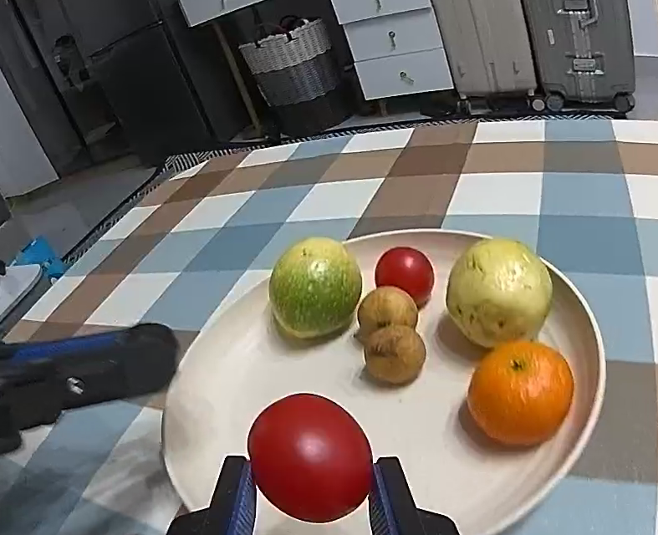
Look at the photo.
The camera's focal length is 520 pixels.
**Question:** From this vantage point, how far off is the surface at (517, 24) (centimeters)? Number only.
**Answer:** 147.9

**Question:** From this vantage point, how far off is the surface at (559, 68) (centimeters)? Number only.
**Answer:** 149.7

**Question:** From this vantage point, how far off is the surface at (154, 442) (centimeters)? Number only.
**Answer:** 24.6

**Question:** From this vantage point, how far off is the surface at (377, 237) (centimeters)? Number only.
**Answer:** 29.4

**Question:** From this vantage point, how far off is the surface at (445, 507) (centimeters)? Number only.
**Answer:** 17.0

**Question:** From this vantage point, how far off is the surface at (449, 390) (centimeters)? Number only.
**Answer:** 21.6

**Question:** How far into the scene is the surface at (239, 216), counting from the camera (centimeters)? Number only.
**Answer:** 44.8

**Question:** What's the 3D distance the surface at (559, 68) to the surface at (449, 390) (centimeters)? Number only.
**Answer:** 163.6

